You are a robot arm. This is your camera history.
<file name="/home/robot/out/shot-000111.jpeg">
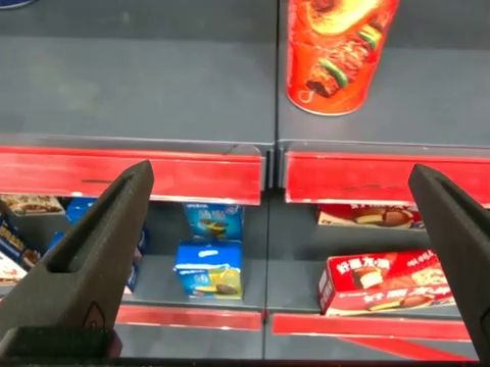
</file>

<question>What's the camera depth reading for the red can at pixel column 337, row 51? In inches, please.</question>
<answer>8.6 inches.</answer>
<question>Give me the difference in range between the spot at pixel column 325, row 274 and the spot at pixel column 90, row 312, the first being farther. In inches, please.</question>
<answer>17.5 inches.</answer>
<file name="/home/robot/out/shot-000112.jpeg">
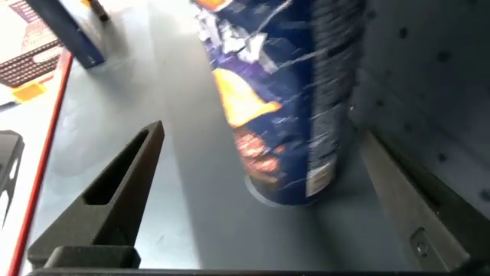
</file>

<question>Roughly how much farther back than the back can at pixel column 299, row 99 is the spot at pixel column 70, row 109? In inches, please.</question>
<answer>8.5 inches.</answer>
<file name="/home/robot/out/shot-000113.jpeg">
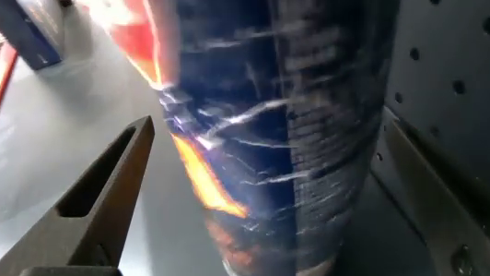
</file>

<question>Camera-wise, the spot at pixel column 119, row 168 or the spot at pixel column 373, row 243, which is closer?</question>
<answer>The spot at pixel column 119, row 168.</answer>
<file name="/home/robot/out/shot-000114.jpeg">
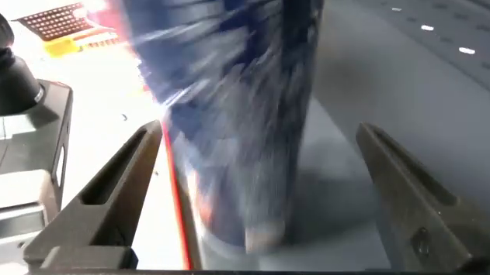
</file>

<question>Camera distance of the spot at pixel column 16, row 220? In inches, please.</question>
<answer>11.9 inches.</answer>
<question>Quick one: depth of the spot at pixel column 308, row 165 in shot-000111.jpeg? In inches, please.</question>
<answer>9.6 inches.</answer>
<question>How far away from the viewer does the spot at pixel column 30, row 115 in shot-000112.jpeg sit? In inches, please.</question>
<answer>25.2 inches.</answer>
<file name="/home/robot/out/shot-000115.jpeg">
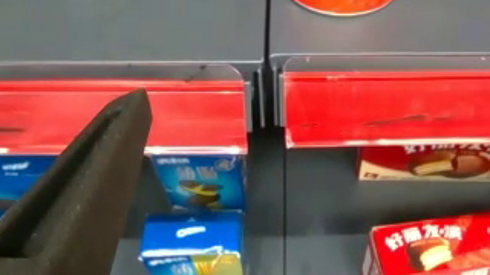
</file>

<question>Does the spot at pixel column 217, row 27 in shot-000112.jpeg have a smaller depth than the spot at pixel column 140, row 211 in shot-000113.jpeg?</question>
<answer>Yes.</answer>
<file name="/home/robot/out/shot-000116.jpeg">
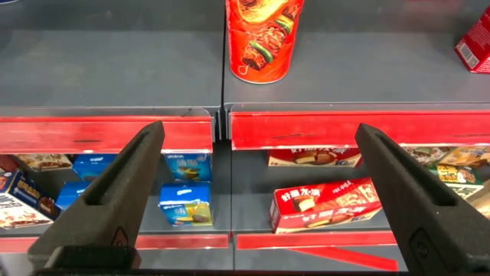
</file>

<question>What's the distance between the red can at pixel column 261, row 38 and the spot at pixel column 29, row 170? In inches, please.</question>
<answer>27.8 inches.</answer>
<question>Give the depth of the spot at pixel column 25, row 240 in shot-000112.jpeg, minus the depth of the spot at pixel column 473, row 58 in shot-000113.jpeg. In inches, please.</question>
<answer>4.0 inches.</answer>
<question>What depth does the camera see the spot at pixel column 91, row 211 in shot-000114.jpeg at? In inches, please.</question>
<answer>2.9 inches.</answer>
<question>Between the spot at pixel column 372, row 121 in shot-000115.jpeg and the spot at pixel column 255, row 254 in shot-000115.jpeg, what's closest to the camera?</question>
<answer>The spot at pixel column 372, row 121 in shot-000115.jpeg.</answer>
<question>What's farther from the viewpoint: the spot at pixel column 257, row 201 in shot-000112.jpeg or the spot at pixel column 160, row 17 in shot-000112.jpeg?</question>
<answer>The spot at pixel column 160, row 17 in shot-000112.jpeg.</answer>
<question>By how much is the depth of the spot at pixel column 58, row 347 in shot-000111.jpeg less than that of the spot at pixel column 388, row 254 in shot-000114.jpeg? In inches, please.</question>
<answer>4.4 inches.</answer>
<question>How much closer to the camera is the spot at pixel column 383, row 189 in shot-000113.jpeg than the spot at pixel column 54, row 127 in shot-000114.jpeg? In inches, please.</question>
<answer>7.7 inches.</answer>
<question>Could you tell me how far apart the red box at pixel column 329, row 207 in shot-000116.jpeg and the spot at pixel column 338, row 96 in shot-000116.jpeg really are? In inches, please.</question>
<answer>12.2 inches.</answer>
